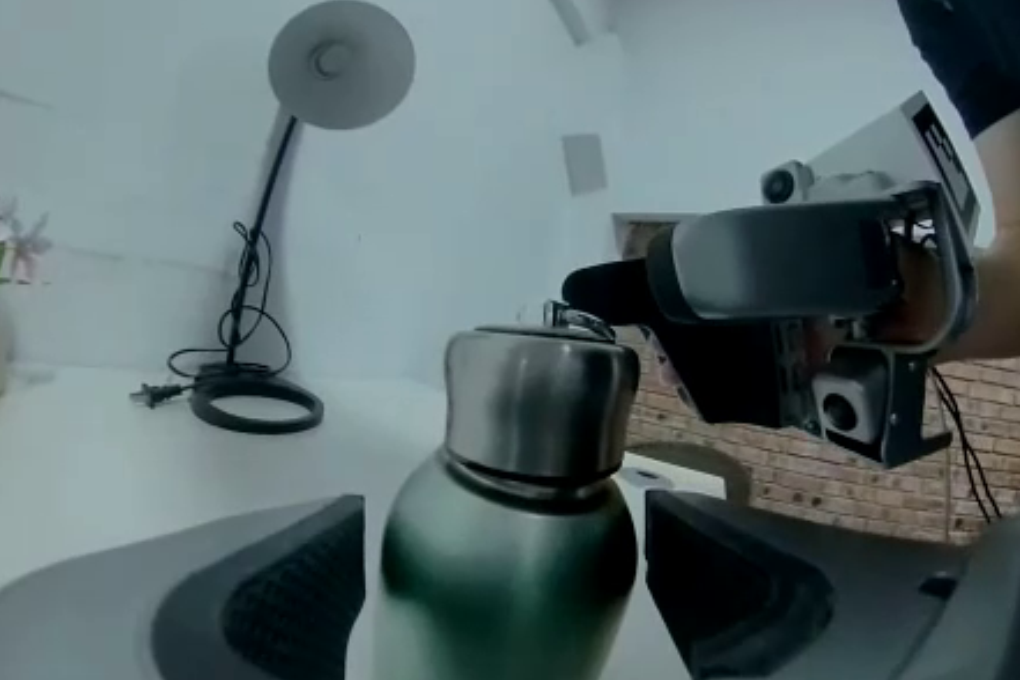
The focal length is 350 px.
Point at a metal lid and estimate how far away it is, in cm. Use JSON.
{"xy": [540, 398], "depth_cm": 8.2}
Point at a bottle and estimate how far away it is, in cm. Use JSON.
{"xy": [507, 537], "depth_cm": 7.8}
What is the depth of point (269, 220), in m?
0.450
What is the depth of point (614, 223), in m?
1.303
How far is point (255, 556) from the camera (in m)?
0.058
